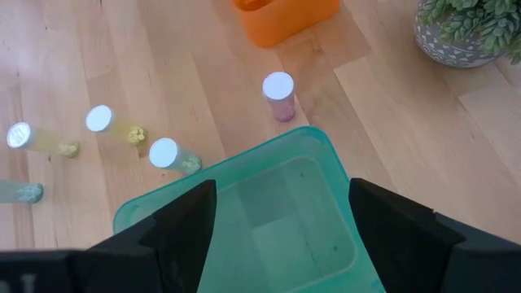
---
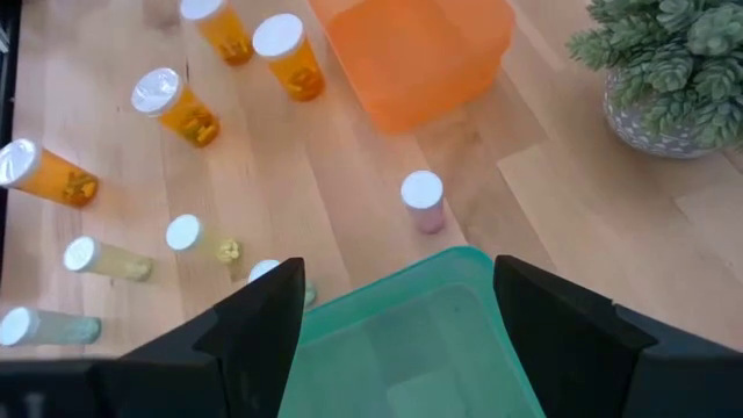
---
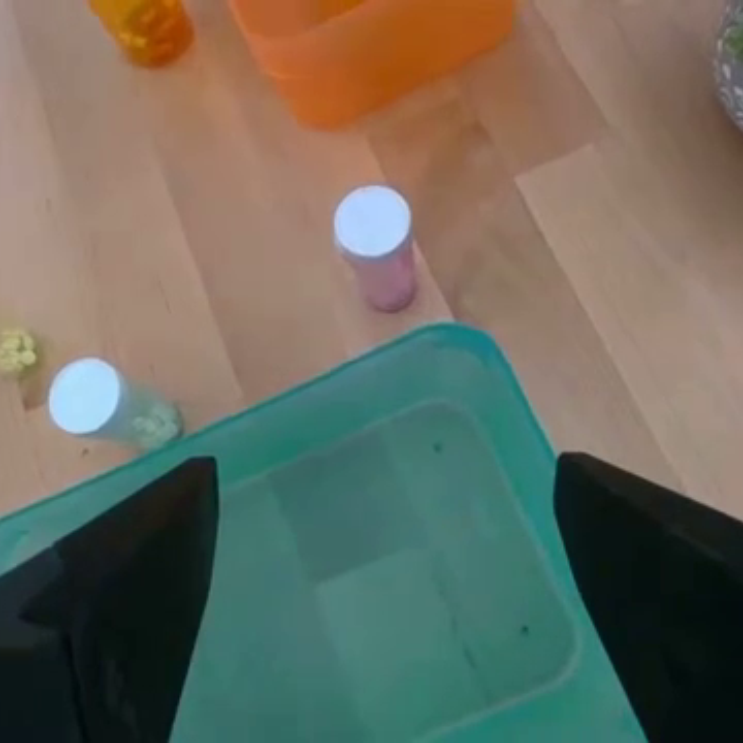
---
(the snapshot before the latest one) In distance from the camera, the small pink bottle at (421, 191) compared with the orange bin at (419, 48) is closer.
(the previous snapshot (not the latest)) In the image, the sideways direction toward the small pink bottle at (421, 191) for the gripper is right.
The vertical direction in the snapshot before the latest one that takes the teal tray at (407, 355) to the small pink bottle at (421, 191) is up.
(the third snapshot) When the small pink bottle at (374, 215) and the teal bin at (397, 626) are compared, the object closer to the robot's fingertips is the small pink bottle.
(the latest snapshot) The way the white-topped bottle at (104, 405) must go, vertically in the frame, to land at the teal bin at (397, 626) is down.
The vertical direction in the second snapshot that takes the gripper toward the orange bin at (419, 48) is up.
